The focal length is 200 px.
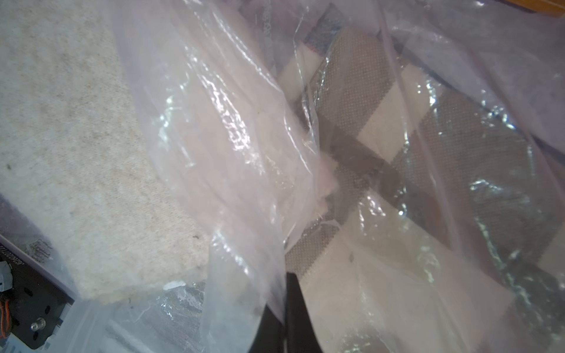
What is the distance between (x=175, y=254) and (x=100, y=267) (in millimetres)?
101

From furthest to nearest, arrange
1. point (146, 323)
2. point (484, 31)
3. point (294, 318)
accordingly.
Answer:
point (146, 323) > point (484, 31) > point (294, 318)

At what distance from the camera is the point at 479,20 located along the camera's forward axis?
0.20m

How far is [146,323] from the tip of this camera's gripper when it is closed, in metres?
0.25

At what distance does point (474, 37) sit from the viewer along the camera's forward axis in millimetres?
200

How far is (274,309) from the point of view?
0.07 meters

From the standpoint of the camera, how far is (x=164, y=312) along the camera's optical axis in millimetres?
236

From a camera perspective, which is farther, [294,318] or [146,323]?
[146,323]

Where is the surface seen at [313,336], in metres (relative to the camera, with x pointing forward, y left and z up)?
(0.061, -0.010, -0.047)

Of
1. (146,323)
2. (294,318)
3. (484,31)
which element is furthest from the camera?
(146,323)

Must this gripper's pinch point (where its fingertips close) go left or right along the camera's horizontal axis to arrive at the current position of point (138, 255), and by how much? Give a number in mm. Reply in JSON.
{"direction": "left", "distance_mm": 167}

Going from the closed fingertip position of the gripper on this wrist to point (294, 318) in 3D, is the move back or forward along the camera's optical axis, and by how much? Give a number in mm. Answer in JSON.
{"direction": "back", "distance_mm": 28}

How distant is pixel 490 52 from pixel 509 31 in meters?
0.03

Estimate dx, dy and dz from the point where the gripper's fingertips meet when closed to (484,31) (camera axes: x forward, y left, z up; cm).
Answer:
(10.4, -20.4, 18.5)

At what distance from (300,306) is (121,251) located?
0.832 ft

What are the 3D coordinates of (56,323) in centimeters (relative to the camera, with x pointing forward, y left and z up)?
(25.4, 28.9, -17.9)

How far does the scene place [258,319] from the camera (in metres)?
0.22

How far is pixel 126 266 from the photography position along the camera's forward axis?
234mm

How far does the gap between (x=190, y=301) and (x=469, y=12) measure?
16.54 inches

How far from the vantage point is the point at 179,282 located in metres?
0.23

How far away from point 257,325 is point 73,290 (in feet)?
0.80

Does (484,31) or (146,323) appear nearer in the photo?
(484,31)

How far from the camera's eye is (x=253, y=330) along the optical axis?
219mm

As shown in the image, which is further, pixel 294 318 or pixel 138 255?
pixel 138 255

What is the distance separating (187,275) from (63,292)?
0.17 metres

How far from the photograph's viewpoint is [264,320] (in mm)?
67

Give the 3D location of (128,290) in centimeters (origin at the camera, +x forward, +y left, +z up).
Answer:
(24.2, 18.8, -13.3)
